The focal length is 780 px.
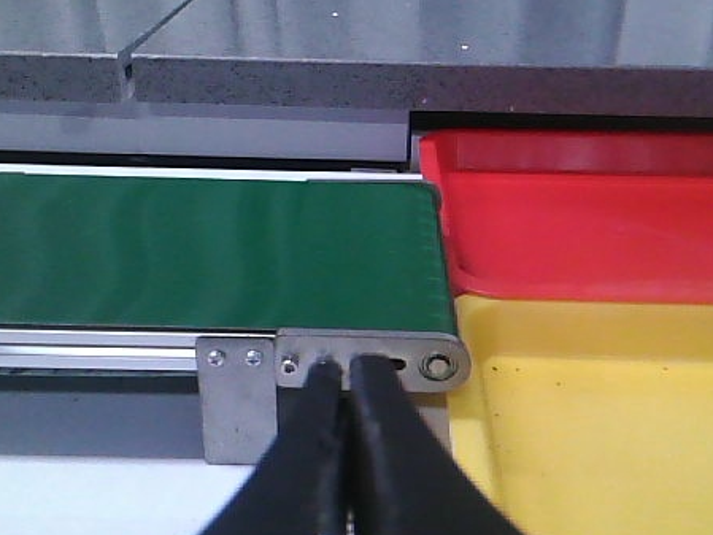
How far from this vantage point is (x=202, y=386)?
34.0 centimetres

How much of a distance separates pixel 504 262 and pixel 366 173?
0.559ft

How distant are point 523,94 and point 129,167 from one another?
329 millimetres

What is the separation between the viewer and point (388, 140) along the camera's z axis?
2.093 feet

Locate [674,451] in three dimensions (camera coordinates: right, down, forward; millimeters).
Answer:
(145, 83, 369)

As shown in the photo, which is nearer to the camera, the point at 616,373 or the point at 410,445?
the point at 410,445

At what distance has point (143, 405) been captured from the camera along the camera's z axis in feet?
1.29

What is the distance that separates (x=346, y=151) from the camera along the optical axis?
2.117 feet

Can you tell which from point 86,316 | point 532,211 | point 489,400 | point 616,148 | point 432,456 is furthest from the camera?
point 616,148

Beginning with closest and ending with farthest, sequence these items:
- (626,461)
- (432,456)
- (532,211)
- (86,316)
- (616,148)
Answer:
(432,456)
(86,316)
(626,461)
(532,211)
(616,148)

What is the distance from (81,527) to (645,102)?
48.4cm

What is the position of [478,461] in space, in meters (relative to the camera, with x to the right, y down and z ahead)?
(0.050, 0.079, 0.329)

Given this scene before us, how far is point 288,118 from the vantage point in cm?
62.9

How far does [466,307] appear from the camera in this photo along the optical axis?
16.60 inches

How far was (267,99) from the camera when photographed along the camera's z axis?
23.88 inches

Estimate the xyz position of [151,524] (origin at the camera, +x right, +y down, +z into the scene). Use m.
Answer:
(-0.085, 0.106, 0.333)

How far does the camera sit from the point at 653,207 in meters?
0.58

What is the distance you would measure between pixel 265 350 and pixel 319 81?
321 millimetres

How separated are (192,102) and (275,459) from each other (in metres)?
0.56

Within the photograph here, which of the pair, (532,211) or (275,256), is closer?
(275,256)

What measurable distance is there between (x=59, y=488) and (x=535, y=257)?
317 mm

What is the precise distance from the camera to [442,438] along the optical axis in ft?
1.16

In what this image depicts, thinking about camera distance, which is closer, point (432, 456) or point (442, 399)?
point (432, 456)
